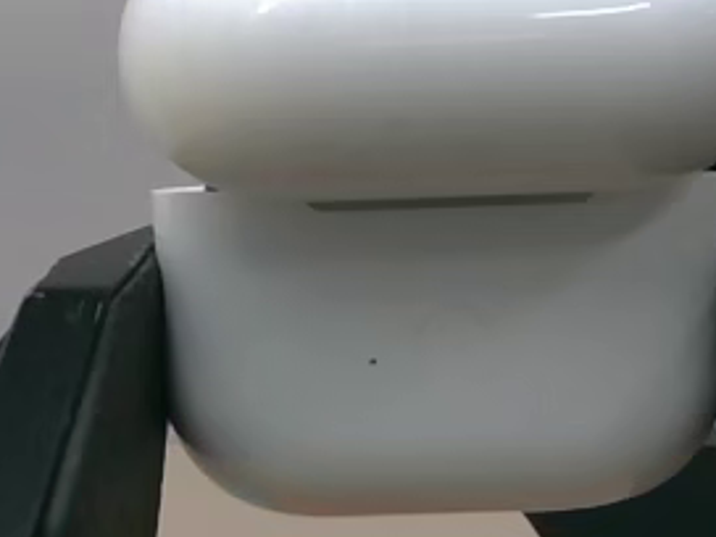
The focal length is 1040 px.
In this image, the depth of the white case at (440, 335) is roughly 8.8 centimetres.
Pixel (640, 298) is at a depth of 8.8 centimetres.
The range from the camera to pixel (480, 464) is 9.0 centimetres.
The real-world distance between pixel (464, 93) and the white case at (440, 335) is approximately 2.4 centimetres.
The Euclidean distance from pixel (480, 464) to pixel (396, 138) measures 3.2 centimetres.
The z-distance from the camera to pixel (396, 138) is 7.4 centimetres.
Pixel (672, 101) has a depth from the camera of 7.3 centimetres.
